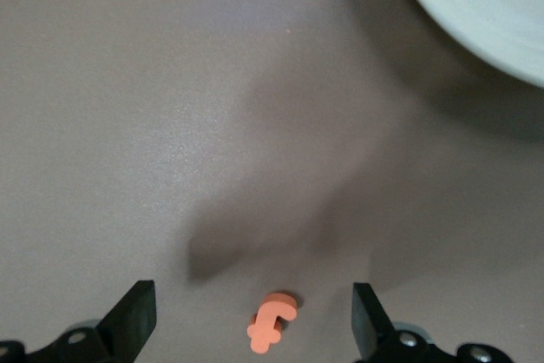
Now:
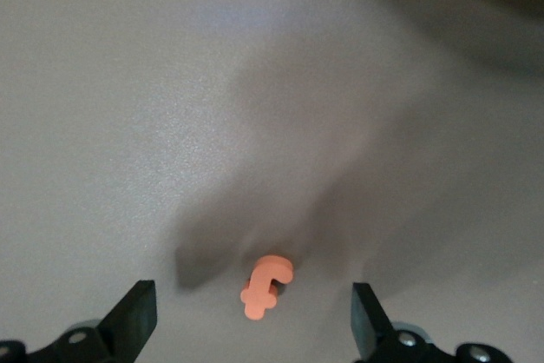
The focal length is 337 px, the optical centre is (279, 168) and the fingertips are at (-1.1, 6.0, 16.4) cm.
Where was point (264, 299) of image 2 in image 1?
[269, 335]
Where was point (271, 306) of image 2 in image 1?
[275, 340]
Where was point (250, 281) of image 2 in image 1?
[256, 317]
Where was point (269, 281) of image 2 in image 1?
[274, 318]
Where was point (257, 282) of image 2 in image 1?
[263, 319]
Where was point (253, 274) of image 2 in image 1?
[260, 311]
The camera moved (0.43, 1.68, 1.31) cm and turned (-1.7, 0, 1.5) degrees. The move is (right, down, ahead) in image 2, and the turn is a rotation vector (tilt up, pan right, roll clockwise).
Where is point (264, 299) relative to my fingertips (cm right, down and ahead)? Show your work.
Same point in image 1: (269, 335)
Lens distortion: small
Corrected for the turn = (269, 335) rotated by (1.7, 0, -1.5) degrees = (273, 323)
Shift in y = 323 - 299 = 24 px
Pixels from centre = 323 - 168 = 155 px
Depth = (focal length · move down - pixels from centre · move ahead) / shift = (337 · 1.68 - 155 · 1.31) / 24 = (566.16 - 203.05) / 24 = 363.11 / 24 = 15.1 cm
Right of the camera = (x - centre x) · depth / focal length = (264 - 279) · 15.1 / 337 = -0.7 cm
Down from the camera = (y - centre y) · depth / focal length = (299 - 168) · 15.1 / 337 = 5.9 cm
From the fingertips = (right, down, depth) - fingertips = (-0.7, 5.9, 15.1) - (-1.1, 6.0, 16.4) = (0.4, -0.1, -1.3) cm
Between the fingers? yes
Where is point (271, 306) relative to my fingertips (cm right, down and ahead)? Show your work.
Same point in image 1: (275, 340)
Lens distortion: small
Corrected for the turn = (275, 340) rotated by (1.7, 0, -1.5) degrees = (279, 328)
Shift in y = 328 - 306 = 22 px
Pixels from centre = 328 - 168 = 160 px
Depth = (focal length · move down - pixels from centre · move ahead) / shift = (337 · 1.68 - 160 · 1.31) / 22 = (566.16 - 209.6) / 22 = 356.56 / 22 = 16.2 cm
Right of the camera = (x - centre x) · depth / focal length = (271 - 279) · 16.2 / 337 = -0.4 cm
Down from the camera = (y - centre y) · depth / focal length = (306 - 168) · 16.2 / 337 = 6.6 cm
From the fingertips = (right, down, depth) - fingertips = (-0.4, 6.6, 16.2) - (-1.1, 6.0, 16.4) = (0.7, 0.6, -0.2) cm
Between the fingers? yes
